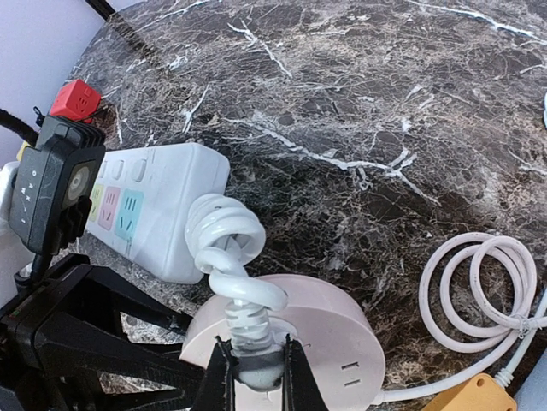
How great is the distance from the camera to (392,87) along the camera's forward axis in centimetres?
25.0

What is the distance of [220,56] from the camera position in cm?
34.8

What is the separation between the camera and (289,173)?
0.849 ft

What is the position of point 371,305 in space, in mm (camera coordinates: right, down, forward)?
(79, 74, 201)

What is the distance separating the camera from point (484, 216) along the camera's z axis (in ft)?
0.616

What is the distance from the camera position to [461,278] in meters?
0.181

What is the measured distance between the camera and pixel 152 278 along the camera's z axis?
0.901 feet

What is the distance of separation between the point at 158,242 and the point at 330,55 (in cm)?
26.2

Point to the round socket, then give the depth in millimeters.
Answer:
(335, 332), 109 millimeters

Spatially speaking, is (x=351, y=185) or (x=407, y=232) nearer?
(x=407, y=232)

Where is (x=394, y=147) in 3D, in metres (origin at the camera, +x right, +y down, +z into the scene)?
(0.111, -0.050, 0.232)

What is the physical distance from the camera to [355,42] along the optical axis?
0.281 meters

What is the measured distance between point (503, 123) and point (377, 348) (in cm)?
23.5

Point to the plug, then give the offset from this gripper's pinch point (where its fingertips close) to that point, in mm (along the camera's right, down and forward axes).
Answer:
(254, 358), offset (-4, -6, -13)

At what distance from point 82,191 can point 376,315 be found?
20.3 cm

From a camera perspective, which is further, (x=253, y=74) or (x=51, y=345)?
(x=253, y=74)

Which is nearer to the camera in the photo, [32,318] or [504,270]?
[32,318]

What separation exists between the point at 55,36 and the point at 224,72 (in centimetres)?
57.1

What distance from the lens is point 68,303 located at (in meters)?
0.112
